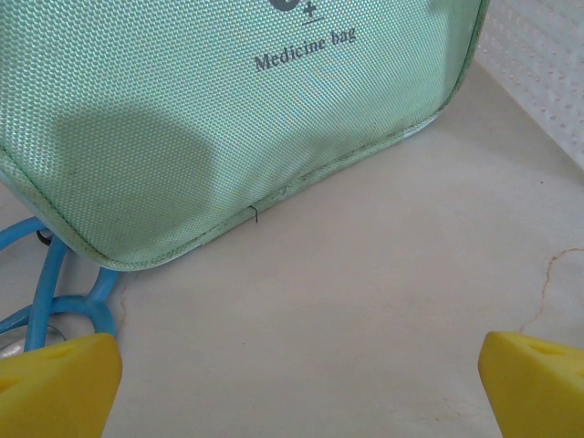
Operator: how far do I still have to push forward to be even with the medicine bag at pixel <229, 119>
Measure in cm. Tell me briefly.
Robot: 9 cm from the fingertips.
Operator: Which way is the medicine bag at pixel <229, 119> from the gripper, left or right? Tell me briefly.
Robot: Pretty sure it's left.
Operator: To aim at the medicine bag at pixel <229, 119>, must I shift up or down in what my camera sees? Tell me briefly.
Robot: The answer is up.
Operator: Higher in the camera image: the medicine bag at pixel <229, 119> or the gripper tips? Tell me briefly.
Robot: The medicine bag at pixel <229, 119> is higher in the camera image.
